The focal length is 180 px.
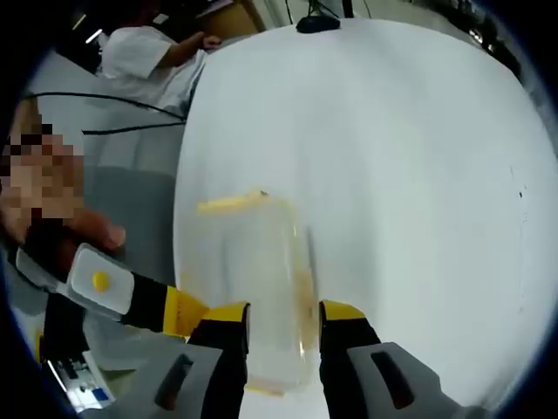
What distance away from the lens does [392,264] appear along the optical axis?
0.164 m

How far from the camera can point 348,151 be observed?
0.195 metres

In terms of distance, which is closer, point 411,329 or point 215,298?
point 411,329

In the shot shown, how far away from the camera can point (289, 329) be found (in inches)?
7.22

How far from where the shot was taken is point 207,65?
12.87 inches

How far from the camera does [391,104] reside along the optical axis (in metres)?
0.185

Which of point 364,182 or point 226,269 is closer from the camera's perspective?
point 364,182

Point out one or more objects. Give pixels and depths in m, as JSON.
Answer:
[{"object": "container", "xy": [261, 279], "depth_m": 0.203}, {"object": "yellow latch", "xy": [231, 203], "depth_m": 0.229}]

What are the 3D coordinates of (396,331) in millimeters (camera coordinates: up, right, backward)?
(-131, 130, -147)

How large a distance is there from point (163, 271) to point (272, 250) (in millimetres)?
200

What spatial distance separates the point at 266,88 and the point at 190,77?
1.812 ft

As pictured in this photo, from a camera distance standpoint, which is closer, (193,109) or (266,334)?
(266,334)

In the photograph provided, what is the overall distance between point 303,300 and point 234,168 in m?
0.184

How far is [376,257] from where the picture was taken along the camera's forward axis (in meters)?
0.170

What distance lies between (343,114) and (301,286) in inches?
8.47

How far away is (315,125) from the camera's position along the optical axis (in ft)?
0.696

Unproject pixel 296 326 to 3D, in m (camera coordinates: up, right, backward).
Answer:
(-0.127, 0.018, -0.182)

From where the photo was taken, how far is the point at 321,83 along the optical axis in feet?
0.723
